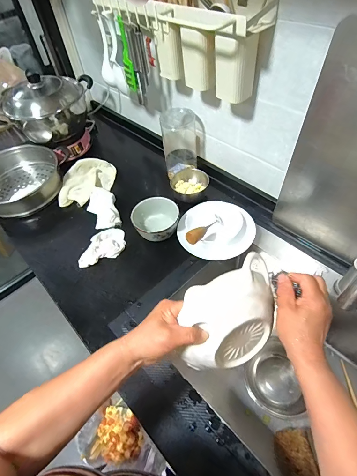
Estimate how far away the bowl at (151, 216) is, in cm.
72.8
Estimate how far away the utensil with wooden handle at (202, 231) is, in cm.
68.7
